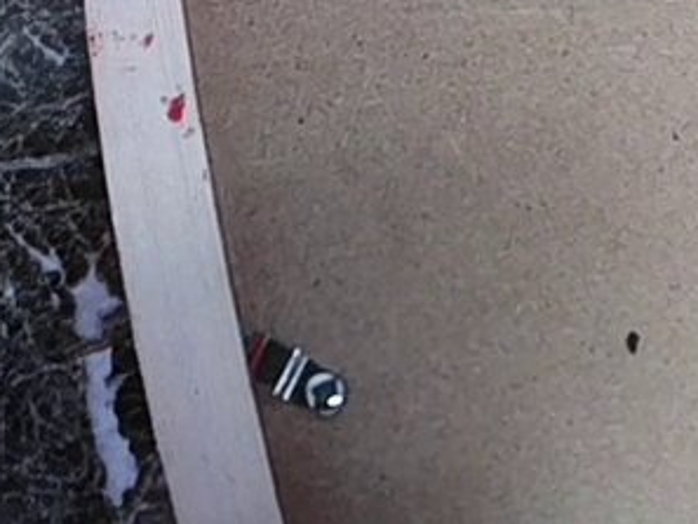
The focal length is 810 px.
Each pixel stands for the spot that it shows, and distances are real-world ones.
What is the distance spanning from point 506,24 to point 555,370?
2.42 inches

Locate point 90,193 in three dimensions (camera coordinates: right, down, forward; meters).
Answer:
(-0.045, -0.013, 0.136)

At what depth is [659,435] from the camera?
0.431 ft

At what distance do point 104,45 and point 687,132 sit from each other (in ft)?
0.34

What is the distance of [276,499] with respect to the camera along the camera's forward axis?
11.3 centimetres

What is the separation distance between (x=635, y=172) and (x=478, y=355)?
0.147 feet

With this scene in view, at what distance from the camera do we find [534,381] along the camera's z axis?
5.09 inches

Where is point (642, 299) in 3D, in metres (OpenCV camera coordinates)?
(0.051, 0.006, 0.134)

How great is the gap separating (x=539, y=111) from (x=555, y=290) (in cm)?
3.2

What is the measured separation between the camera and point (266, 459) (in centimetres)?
11.3

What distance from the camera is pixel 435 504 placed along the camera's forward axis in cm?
12.4

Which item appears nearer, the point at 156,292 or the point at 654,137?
the point at 156,292

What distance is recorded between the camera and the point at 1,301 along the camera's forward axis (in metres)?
0.13

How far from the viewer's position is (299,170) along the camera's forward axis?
0.422 feet

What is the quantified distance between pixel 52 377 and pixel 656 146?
0.374 feet

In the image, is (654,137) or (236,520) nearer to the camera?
(236,520)

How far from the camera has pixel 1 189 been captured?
0.437 feet

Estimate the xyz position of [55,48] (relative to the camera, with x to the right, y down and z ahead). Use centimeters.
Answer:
(-5.4, -4.0, 13.8)

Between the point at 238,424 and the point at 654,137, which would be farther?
the point at 654,137

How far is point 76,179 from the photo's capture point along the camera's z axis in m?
0.14

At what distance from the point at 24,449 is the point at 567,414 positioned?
0.09 metres
